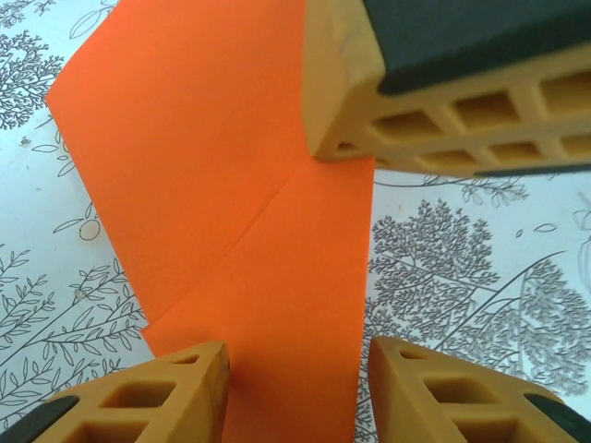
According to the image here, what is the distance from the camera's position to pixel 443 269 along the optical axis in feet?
0.450

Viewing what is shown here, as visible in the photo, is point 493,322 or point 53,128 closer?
point 493,322

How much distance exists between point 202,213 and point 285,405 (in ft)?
0.209

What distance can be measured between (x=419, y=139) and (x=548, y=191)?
12.3 centimetres

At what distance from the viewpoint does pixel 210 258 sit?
0.118 metres

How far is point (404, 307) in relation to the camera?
0.132 m

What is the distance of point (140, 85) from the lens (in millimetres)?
131

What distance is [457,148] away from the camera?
0.061 metres

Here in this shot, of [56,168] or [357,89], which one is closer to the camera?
[357,89]

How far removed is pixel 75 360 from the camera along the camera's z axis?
0.411ft

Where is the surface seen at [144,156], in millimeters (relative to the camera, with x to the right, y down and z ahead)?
(-53, -23, 130)

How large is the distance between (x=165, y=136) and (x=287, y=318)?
76 millimetres

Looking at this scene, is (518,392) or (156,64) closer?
(518,392)

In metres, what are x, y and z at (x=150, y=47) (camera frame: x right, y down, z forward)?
(-0.051, -0.063, 0.130)

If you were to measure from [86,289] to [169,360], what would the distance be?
7.3 centimetres

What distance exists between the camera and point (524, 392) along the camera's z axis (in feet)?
0.206

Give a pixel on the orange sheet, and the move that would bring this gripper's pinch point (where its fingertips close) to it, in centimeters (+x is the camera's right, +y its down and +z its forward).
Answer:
[231, 185], offset (-2.1, -4.6, 2.2)

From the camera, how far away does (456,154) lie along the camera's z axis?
0.070 m
